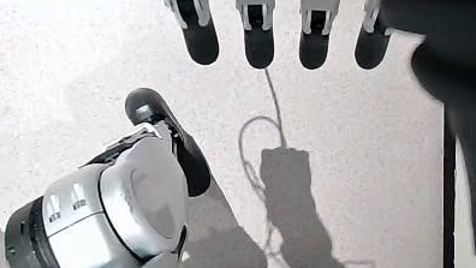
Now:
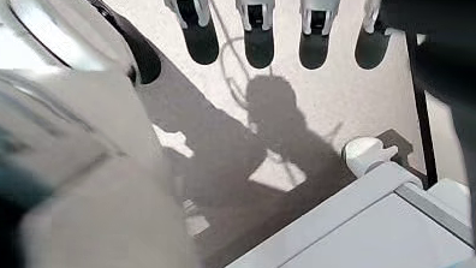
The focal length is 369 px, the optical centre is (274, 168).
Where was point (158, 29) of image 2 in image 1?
[214, 150]
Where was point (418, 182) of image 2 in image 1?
out of view
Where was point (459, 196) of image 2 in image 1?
out of view
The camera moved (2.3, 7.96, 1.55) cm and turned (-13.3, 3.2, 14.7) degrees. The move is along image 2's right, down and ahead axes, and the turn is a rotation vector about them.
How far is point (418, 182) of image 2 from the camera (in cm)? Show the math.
In image 1: out of view, so can't triangulate
Estimated depth ~ 69.5 cm
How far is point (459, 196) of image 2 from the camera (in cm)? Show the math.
In image 1: out of view, so can't triangulate
Estimated depth ~ 62.6 cm
